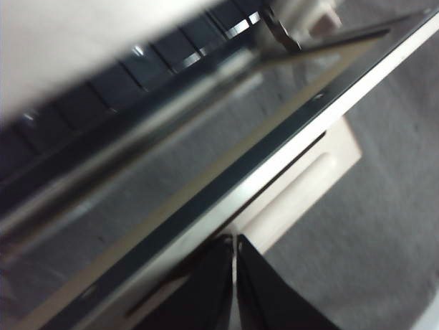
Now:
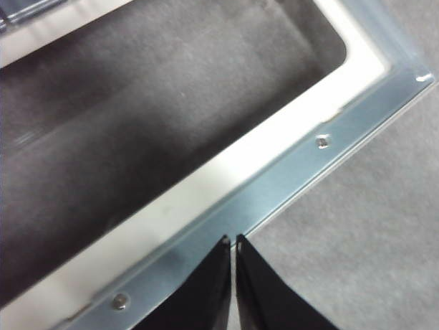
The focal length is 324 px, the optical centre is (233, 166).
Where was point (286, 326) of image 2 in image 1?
on the gripper
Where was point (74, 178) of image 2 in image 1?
hidden
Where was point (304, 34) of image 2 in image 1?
hidden
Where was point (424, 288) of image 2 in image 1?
[384, 315]
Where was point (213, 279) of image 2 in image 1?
on the gripper
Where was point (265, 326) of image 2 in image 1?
on the gripper
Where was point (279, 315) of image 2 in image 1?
on the gripper
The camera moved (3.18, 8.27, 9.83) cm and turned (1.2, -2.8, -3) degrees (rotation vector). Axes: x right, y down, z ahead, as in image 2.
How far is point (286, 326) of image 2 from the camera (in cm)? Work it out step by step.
In image 1: it moves with the camera, so can't triangulate
Estimated depth ≈ 6.8 cm
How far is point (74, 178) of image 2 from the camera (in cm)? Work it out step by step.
In image 1: hidden, so can't triangulate
Estimated depth ≈ 18.2 cm
